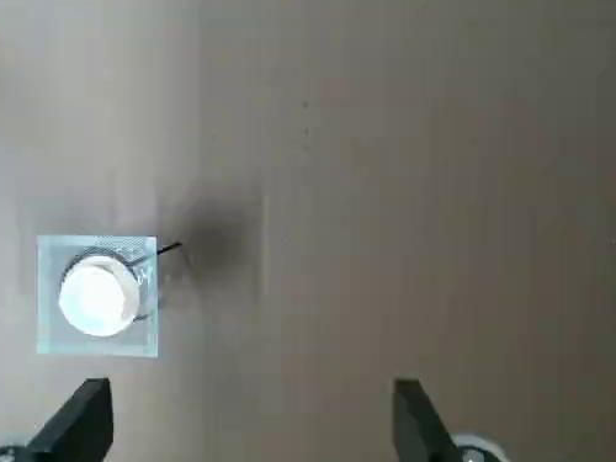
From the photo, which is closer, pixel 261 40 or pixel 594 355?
pixel 261 40

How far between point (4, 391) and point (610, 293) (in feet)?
2.66

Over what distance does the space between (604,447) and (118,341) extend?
0.63 m

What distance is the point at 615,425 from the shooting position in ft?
2.14

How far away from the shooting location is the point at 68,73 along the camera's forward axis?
0.59 m

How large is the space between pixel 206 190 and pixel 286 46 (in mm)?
212

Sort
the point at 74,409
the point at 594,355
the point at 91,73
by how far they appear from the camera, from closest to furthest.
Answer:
the point at 74,409
the point at 91,73
the point at 594,355

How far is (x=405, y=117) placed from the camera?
2.020ft

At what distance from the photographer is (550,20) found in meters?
0.61

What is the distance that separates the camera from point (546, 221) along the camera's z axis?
2.074 feet

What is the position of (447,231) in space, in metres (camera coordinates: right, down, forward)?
(0.180, 0.000, 0.628)

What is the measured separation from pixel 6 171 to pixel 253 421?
46.3cm

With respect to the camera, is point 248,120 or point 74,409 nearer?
point 74,409

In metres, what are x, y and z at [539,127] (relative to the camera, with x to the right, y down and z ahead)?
(0.296, -0.134, 0.623)

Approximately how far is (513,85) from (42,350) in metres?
0.64

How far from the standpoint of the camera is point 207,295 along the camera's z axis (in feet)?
2.04

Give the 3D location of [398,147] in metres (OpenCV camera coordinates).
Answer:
(0.116, -0.108, 0.618)

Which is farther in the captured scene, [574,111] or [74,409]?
[574,111]

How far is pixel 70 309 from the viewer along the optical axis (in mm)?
466

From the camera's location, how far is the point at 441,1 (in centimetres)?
60.8

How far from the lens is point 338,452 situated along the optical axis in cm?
64.3

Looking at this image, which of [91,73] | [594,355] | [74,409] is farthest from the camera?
[594,355]

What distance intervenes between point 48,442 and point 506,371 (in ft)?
2.10
